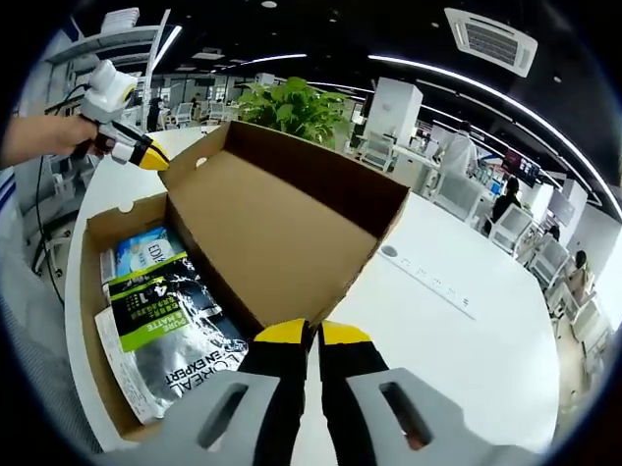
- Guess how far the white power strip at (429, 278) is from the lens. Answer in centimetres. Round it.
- Approximately 38 centimetres.
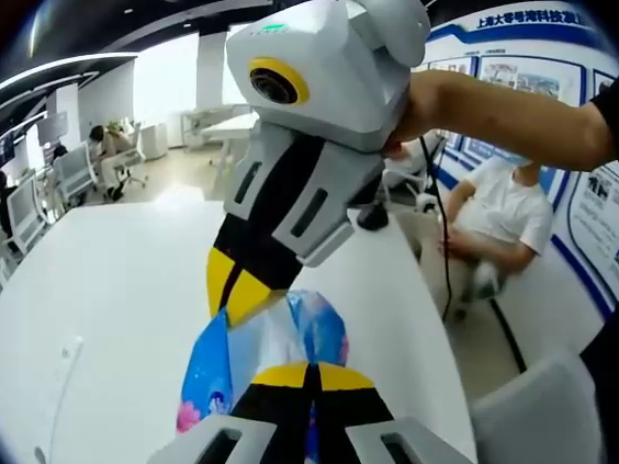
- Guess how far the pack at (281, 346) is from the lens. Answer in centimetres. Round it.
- Approximately 11 centimetres.
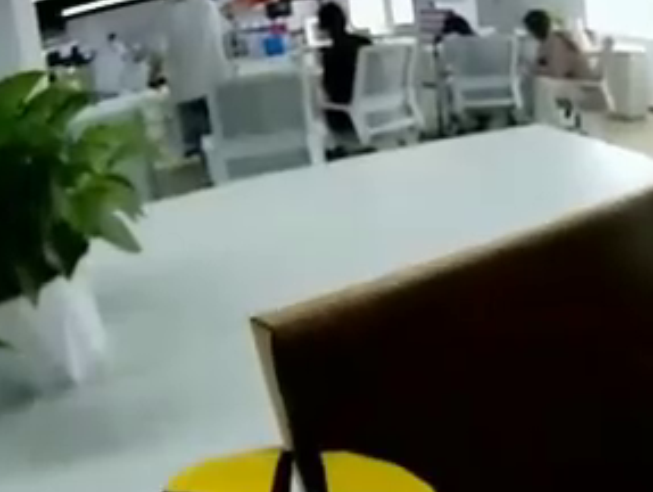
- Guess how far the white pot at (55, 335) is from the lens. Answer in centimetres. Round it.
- Approximately 43 centimetres.
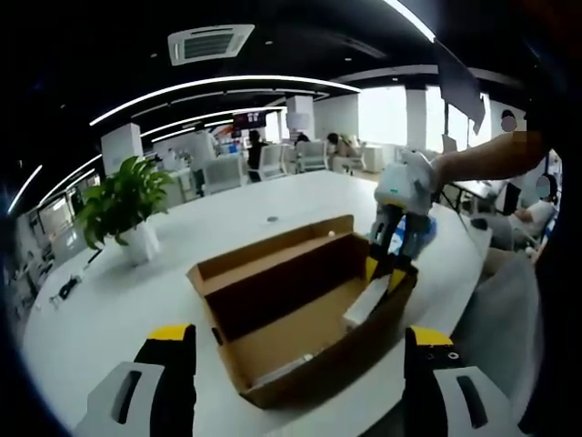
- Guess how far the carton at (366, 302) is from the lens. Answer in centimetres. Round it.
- Approximately 26 centimetres.
